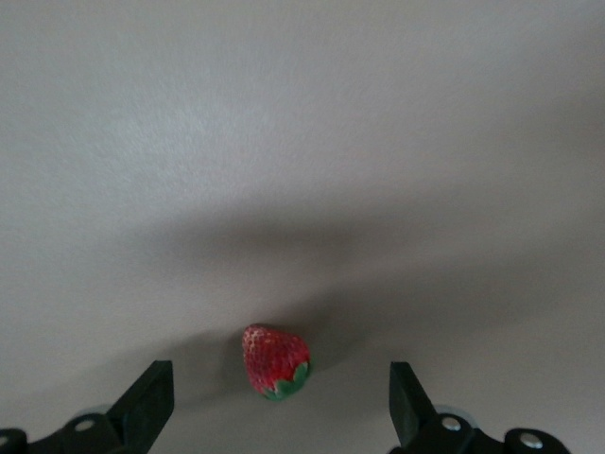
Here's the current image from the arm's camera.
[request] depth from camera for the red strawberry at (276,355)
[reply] 16.4 cm
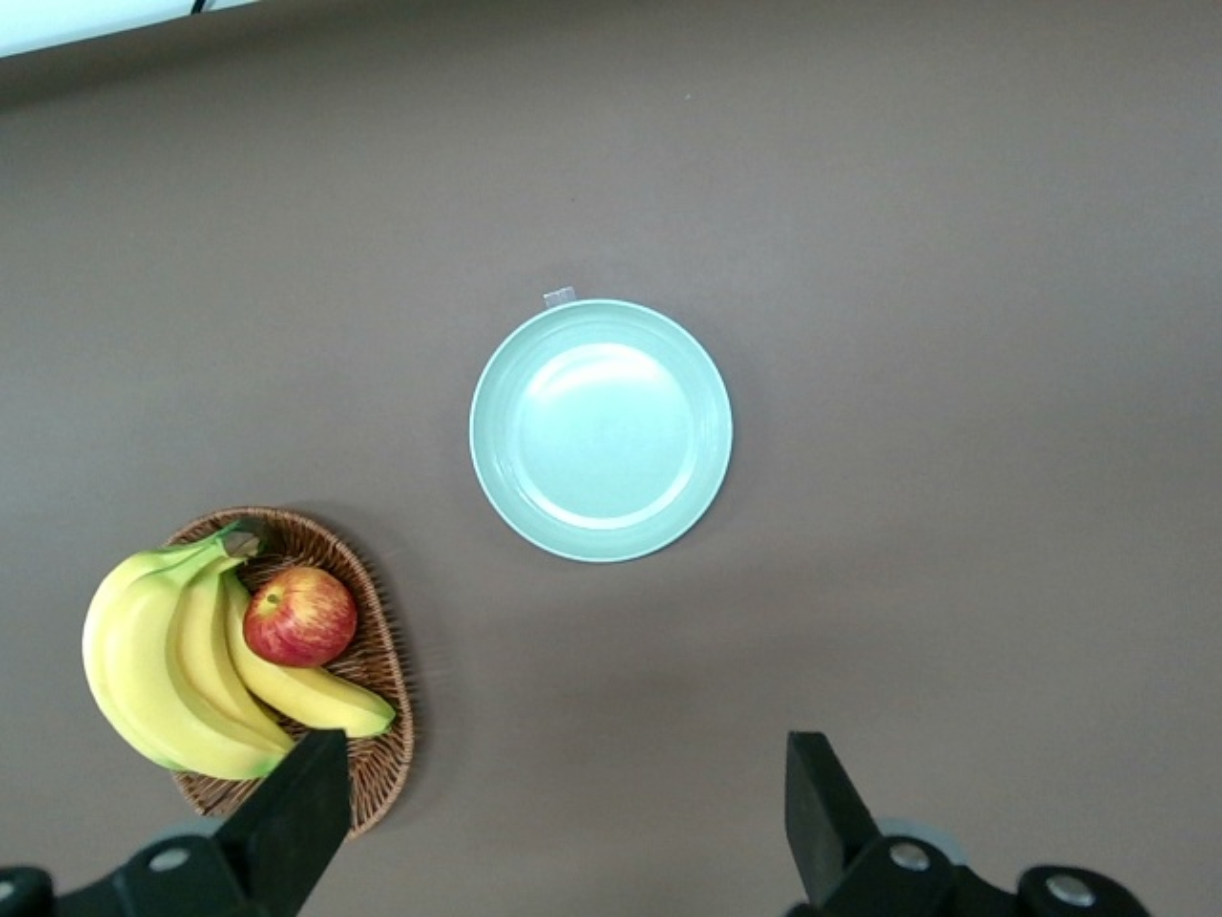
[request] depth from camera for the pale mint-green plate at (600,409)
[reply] 57.4 cm
